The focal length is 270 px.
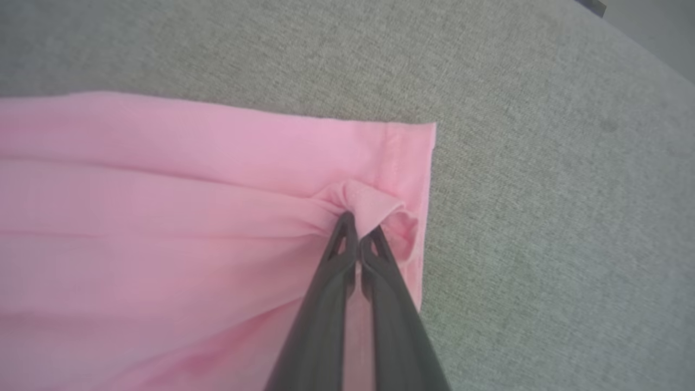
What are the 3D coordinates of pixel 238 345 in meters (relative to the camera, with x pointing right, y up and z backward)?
(-0.041, -0.057, -0.100)

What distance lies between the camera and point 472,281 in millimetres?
113

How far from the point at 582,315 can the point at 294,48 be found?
0.568 ft

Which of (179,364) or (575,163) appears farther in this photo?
(575,163)

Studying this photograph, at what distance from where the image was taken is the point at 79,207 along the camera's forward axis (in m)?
0.094

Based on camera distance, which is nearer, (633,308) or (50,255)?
(50,255)

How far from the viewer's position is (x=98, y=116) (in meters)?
0.097

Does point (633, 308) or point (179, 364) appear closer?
point (179, 364)

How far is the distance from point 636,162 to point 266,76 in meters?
0.177

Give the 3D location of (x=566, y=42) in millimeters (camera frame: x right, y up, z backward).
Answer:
(107, 75, -129)

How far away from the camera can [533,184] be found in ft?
0.388

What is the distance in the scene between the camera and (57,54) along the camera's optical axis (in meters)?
0.103

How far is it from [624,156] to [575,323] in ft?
0.270

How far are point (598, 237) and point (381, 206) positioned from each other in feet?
0.346

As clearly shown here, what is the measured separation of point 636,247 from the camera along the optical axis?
0.400 ft

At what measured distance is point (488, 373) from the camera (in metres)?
0.113

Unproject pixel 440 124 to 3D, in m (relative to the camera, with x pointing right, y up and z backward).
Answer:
(0.040, 0.030, -0.116)

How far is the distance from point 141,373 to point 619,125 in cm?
23.3

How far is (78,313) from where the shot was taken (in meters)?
0.093

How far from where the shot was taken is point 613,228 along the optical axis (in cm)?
12.1

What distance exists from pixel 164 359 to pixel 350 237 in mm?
85
